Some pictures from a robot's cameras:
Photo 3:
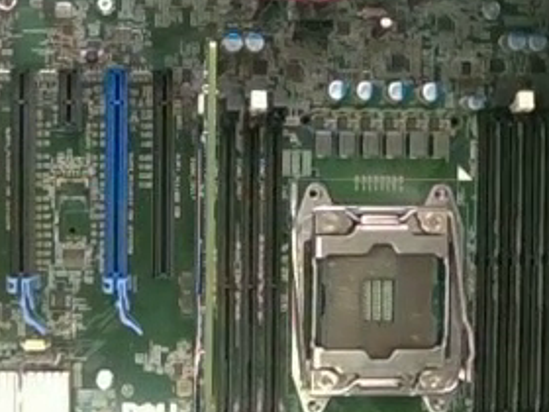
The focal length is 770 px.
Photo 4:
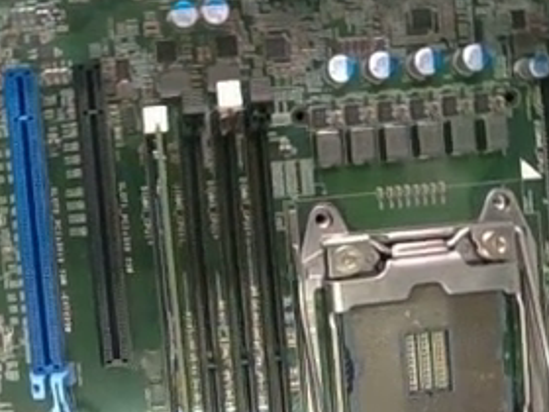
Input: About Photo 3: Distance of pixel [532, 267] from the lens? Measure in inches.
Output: approximately 14.1 inches
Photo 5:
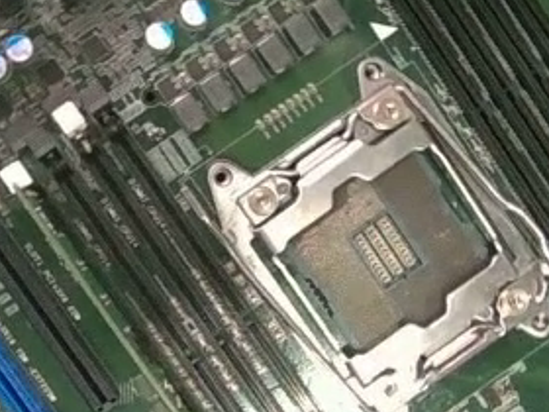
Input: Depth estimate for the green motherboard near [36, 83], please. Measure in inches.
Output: approximately 8.9 inches
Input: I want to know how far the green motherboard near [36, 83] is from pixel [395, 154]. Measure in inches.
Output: approximately 4.3 inches
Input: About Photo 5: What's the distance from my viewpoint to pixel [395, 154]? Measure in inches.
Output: approximately 9.3 inches
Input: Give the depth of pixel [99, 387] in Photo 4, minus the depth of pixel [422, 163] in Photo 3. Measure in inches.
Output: -4.7 inches
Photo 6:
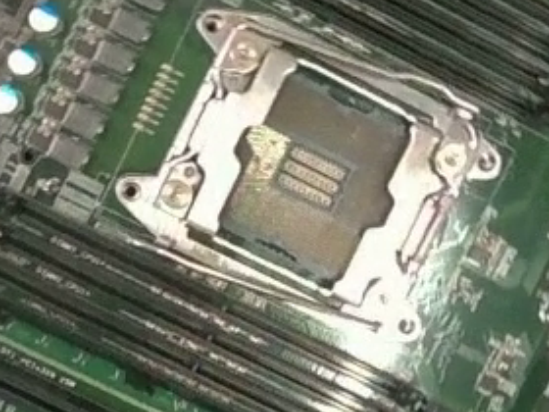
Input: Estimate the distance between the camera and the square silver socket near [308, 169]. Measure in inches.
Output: approximately 9.4 inches
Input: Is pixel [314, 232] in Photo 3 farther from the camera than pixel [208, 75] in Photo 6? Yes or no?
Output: yes
